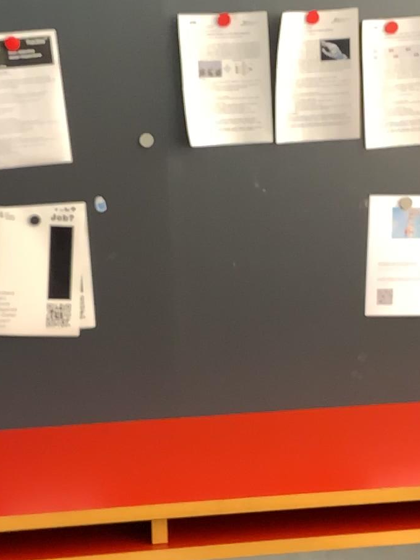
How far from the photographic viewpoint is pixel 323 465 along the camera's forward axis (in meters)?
2.13

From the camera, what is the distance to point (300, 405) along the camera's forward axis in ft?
8.01

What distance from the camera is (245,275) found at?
7.85ft

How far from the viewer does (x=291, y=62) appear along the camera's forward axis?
231 centimetres

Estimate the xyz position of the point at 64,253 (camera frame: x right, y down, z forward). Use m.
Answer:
(-0.34, -0.06, 2.33)

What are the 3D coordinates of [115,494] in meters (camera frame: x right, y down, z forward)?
(-0.19, 0.43, 2.01)

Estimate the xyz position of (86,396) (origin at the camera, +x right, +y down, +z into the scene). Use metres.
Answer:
(-0.29, 0.28, 2.39)

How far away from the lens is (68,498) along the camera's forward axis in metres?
1.99

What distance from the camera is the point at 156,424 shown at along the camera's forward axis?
236cm

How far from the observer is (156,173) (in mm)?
2329

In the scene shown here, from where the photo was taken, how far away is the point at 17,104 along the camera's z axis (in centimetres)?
227

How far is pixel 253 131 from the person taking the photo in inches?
91.8
